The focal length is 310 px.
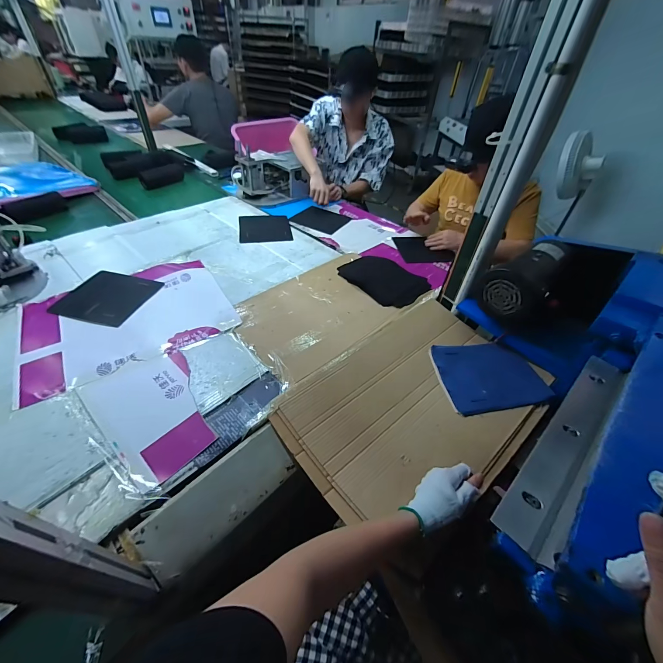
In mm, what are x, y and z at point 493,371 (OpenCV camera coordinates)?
(386, 94, 733)

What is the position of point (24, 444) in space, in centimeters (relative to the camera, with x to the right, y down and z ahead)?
(-57.1, 21.1, 57.2)

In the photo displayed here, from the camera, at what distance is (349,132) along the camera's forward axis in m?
1.531

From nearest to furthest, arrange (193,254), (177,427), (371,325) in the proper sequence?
(177,427), (371,325), (193,254)

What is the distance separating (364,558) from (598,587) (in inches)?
9.14

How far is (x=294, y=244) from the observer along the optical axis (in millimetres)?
1143

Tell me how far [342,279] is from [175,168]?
4.148ft

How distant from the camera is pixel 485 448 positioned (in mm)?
590

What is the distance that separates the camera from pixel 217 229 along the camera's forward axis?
3.963 ft

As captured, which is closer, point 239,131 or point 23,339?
point 23,339

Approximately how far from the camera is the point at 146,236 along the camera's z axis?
1158 mm

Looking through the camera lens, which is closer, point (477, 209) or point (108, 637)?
point (108, 637)

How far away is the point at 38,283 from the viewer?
915 millimetres

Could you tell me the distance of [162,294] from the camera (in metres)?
0.900

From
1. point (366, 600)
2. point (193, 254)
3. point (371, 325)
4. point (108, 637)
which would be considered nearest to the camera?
point (108, 637)

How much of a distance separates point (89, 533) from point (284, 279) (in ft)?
2.400

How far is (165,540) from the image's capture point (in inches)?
19.06

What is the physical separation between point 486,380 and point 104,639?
785 millimetres

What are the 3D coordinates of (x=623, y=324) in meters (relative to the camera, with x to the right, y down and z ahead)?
(0.497, -0.012, 0.523)

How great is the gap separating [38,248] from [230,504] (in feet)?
3.666

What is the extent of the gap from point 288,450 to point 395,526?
0.242 metres

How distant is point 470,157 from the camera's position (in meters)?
1.019

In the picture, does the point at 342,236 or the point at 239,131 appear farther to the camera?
the point at 239,131
